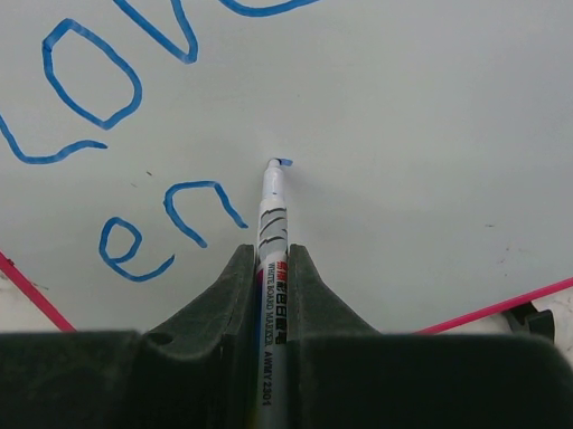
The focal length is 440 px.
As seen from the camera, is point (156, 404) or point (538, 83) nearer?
point (156, 404)

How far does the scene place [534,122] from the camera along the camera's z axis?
7.24 inches

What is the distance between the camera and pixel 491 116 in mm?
181

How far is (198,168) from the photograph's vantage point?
0.18 meters

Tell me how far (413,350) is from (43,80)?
17.2 centimetres

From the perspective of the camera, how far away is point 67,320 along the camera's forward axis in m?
0.22

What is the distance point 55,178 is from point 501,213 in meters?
0.20

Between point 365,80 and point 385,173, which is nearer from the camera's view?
point 365,80

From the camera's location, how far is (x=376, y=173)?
19.2 cm

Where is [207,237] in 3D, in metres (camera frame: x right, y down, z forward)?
(-0.036, 0.010, 0.203)

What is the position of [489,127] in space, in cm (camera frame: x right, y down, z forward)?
(8.7, -3.7, 18.4)

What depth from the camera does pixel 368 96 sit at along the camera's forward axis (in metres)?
0.17

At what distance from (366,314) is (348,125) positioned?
10.6 centimetres

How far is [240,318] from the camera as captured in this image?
0.09 metres

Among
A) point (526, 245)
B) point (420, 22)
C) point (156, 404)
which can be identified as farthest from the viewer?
point (526, 245)

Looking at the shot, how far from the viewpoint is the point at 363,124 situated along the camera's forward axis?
179 millimetres

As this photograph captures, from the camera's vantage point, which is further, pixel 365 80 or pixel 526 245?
pixel 526 245

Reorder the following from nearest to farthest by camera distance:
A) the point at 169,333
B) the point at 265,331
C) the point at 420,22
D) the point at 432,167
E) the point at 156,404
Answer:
the point at 156,404 → the point at 169,333 → the point at 265,331 → the point at 420,22 → the point at 432,167

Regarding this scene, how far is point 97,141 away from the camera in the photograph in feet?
0.57

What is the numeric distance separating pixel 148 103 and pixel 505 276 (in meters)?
0.19

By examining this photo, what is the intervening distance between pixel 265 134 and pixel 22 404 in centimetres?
15.4

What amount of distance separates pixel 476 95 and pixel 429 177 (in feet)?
0.13

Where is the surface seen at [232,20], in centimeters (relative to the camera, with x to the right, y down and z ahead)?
(-1.9, -7.0, 15.5)
